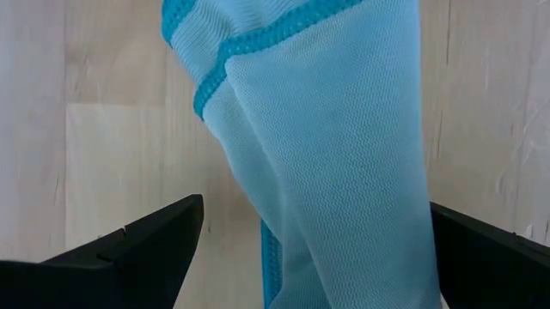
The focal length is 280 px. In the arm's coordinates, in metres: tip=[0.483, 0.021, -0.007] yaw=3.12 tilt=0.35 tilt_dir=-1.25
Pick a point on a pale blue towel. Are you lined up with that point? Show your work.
Pale blue towel: at (326, 154)
Spot straight below the gripper: (303, 205)
Offset right in the picture ≈ 0.009 m
Offset up in the picture ≈ 0.020 m
Picture right, in the arm's axes = (cos(yaw), sin(yaw)) = (cos(3.12), sin(3.12)) = (-1.000, 0.022)
Picture up, in the arm's axes = (-sin(yaw), cos(yaw)) = (-0.022, -1.000)
Move = offset right × picture right + offset up × picture up = 0.009 × (-1.000, 0.022) + 0.020 × (-0.022, -1.000) = (-0.009, -0.020) m
Goal = tip + move = (0.483, 0.021) + (-0.009, -0.020) = (0.474, 0.001) m
Length of the move = √((-0.009)² + (-0.020)²) = 0.022 m
Lined up (within 0.02 m)? 0.022 ≥ 0.02, so no
